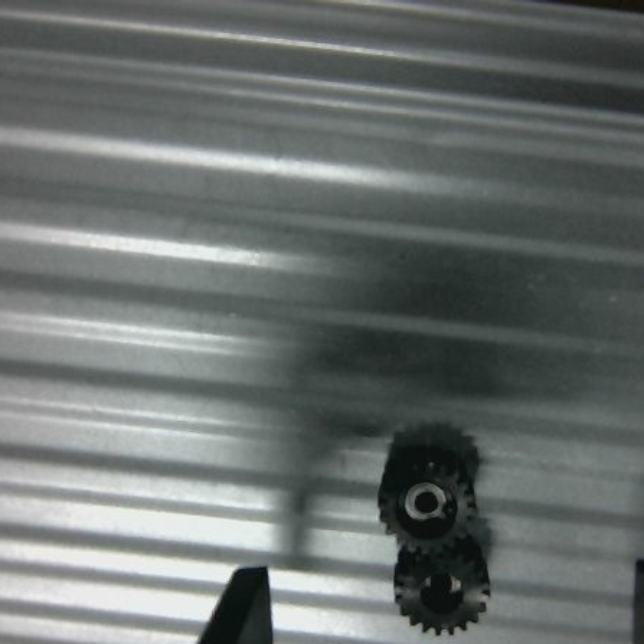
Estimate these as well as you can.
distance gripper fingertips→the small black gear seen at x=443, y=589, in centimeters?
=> 0.9
